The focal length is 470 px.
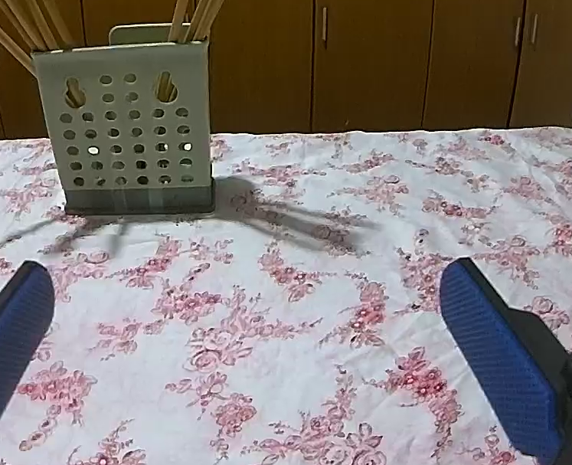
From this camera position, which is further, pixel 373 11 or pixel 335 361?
pixel 373 11

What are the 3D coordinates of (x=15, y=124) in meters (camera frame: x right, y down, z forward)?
(-0.996, -0.362, 1.498)

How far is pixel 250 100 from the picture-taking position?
1.549 metres

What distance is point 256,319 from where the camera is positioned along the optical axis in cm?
29.5

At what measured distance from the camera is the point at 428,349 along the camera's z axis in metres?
0.273

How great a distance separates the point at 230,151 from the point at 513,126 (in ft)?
5.251

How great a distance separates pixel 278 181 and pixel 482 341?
348 mm

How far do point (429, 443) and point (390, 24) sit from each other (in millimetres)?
1479

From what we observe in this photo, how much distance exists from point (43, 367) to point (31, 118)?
154.5 centimetres

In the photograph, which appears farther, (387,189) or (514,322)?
(387,189)

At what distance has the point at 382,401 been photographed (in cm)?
24.5

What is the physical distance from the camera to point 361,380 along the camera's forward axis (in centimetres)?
25.7

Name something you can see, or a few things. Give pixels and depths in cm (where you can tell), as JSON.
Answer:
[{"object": "holder", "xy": [133, 127], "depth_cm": 33.8}, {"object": "tablecloth", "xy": [482, 250]}]

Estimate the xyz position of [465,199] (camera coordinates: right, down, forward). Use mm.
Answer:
(168, -25, 418)

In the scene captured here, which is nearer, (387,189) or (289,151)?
(387,189)

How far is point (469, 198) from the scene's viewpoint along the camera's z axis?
418mm

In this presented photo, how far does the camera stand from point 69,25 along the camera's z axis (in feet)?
4.324

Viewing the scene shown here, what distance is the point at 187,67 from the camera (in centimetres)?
31.5
